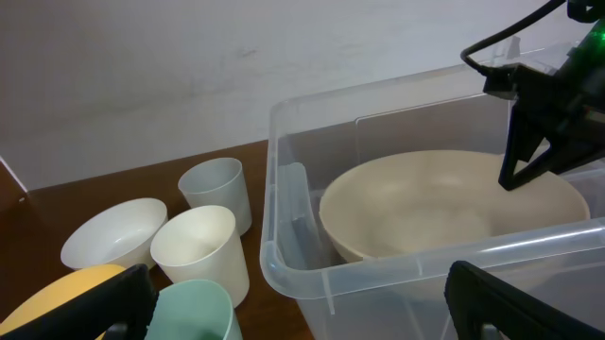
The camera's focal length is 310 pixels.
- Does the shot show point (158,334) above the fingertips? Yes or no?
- no
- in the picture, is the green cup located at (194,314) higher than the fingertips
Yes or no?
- no
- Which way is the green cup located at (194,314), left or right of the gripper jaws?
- left
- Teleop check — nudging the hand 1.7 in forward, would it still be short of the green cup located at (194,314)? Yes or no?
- yes
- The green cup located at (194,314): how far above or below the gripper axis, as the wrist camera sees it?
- 5.1 in down
